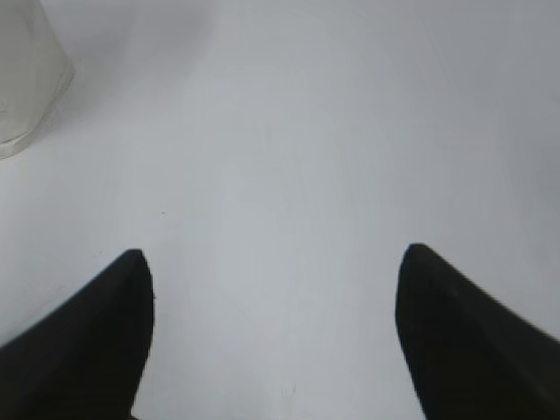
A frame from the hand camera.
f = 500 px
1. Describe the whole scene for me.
The view is mostly a plain, pale grey-white surface with a few tiny specks on it. Two dark, blurry gripper fingers come in from the bottom left and bottom right. A whitish, slightly translucent-looking object is cut off at the top left corner.
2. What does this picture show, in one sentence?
A wrist camera view of a mostly empty pale surface, with two dark gripper fingers at the bottom and part of a whitish object in the top left corner.
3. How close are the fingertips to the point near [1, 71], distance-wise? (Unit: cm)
I'd put it at 28.4 cm.
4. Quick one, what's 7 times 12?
7 times 12 is 84.
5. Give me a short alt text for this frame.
Open gripper over a mostly bare pale surface
